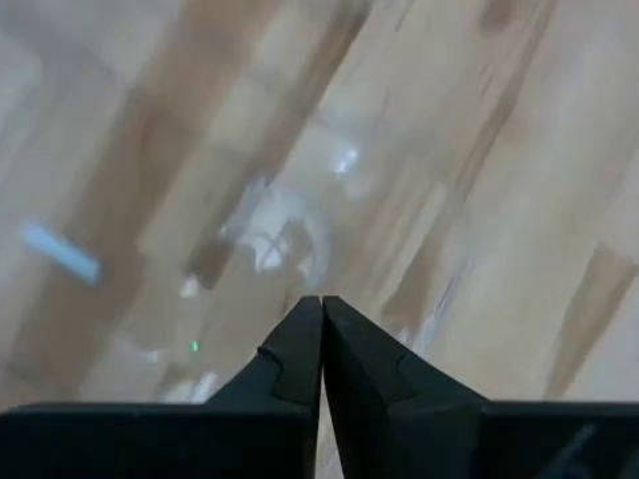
How far away from the viewer does the spot at (354, 168) sit? Tell me briefly.
The distance between the lens and the spot at (354, 168) is 24.0cm.

Is the gap between the camera and the spot at (447, 73) smaller than 13cm? True or false?
false

please estimate depth for the spot at (13, 371)
Tell me briefly.
Looking through the camera, the spot at (13, 371) is about 19.7cm away.

Compute the norm of the vector from the spot at (447, 73) to the spot at (438, 261). Tell me briefly.
The real-world distance between the spot at (447, 73) and the spot at (438, 261) is approximately 10.8cm.

